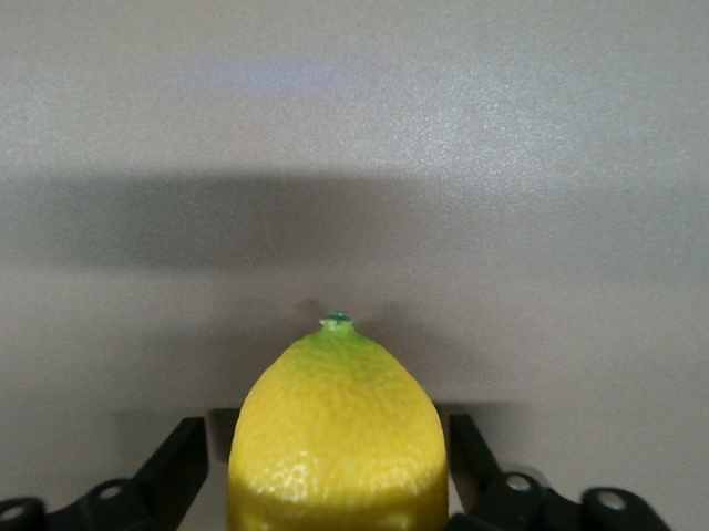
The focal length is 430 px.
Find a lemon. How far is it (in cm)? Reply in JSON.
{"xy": [338, 447], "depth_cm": 9.6}
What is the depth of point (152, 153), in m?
0.129
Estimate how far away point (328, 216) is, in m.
0.133
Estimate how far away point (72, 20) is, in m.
0.122
